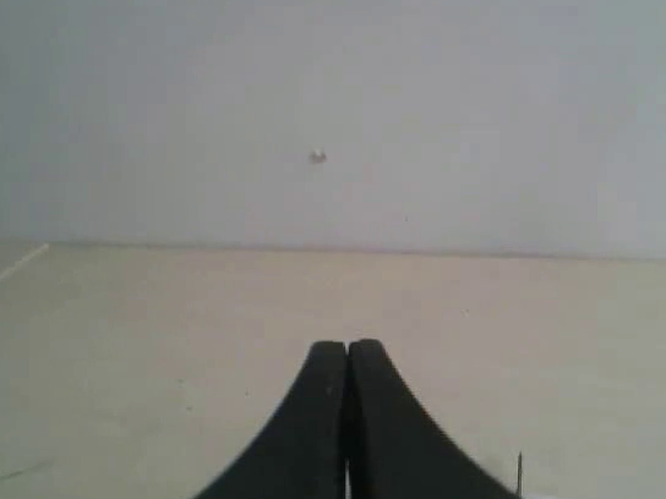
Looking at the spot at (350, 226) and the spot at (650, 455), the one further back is the spot at (350, 226).
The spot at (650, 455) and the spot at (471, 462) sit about 15.5 in from each other.
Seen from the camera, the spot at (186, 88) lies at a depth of 26.8 in.
